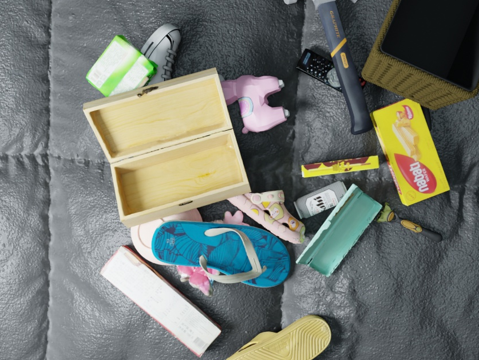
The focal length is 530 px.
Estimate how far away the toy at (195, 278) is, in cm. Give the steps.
Opposite edges: (176, 267), (212, 280)
Physical span parallel to the image plane ≈ 7.9 cm
Span in pixels = √((212 - 176)² + (280 - 267)²) = 38 px
Depth = focal length × physical span / span in pixels = 530 × 7.9 / 38 = 110.2 cm
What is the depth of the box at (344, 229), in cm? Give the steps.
Opposite edges: (367, 195), (312, 268)
Physical span parallel to the image plane ≈ 18.1 cm
Span in pixels = √((367 - 312)² + (268 - 195)²) = 91 px
Depth = focal length × physical span / span in pixels = 530 × 18.1 / 91 = 105.4 cm
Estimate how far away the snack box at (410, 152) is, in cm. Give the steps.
Opposite edges: (391, 103), (427, 198)
Physical span parallel to the image plane ≈ 20.1 cm
Span in pixels = √((427 - 391)² + (198 - 103)²) = 102 px
Depth = focal length × physical span / span in pixels = 530 × 20.1 / 102 = 104.4 cm
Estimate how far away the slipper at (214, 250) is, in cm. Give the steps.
Opposite edges: (155, 230), (290, 266)
Physical span parallel to the image plane ≈ 27.3 cm
Span in pixels = √((290 - 155)² + (266 - 230)²) = 140 px
Depth = focal length × physical span / span in pixels = 530 × 27.3 / 140 = 103.3 cm
